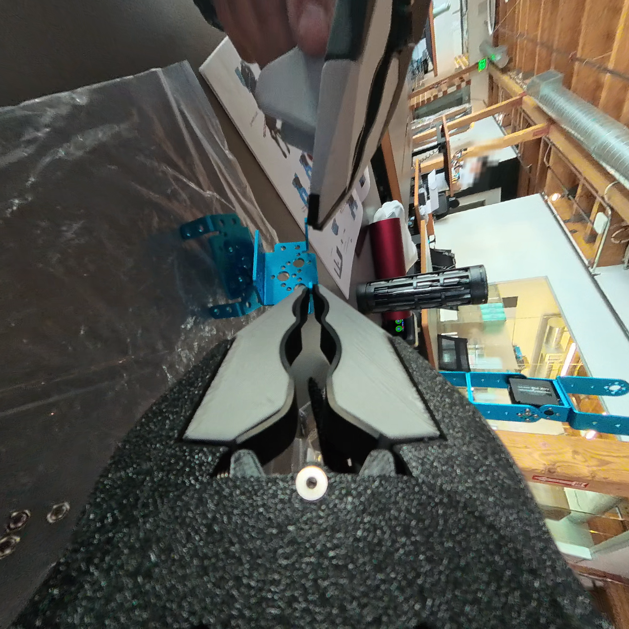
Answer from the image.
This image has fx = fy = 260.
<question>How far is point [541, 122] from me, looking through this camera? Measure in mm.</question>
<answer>4791</answer>
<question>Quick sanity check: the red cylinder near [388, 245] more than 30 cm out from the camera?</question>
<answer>Yes.</answer>
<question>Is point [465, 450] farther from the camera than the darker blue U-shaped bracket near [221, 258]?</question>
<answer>No.</answer>
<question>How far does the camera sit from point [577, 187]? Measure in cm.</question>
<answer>496.6</answer>
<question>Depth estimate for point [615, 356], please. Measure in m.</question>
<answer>3.446</answer>
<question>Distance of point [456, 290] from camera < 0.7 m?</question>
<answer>Yes.</answer>
